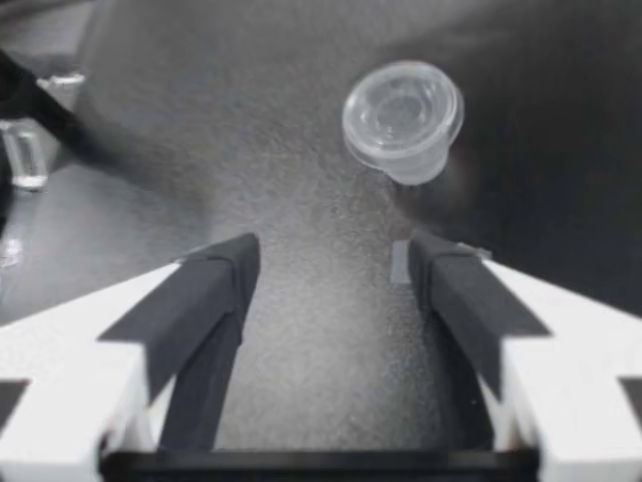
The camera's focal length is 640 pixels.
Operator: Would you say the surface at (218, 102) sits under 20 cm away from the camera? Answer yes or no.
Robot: No
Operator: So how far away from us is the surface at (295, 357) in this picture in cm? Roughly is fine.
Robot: ~25 cm
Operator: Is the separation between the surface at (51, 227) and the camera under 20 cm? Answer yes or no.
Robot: No
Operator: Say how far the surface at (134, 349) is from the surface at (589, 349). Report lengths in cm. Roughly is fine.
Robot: ~5 cm
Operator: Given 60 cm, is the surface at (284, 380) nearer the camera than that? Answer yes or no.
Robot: Yes
